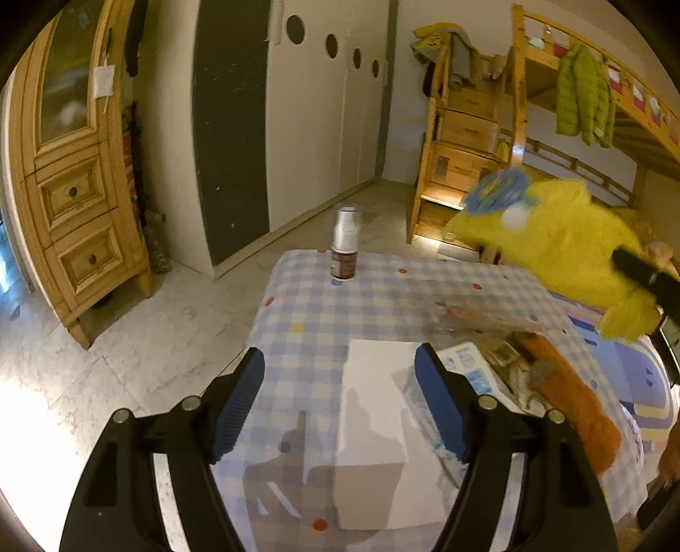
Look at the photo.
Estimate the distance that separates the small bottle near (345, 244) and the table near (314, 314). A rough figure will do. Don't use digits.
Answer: Four inches.
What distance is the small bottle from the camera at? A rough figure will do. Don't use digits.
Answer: Twelve inches.
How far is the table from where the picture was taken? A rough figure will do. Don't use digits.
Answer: Eleven inches.
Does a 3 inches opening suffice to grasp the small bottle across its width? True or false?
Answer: True.
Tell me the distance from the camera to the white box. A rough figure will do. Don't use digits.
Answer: Seven inches.
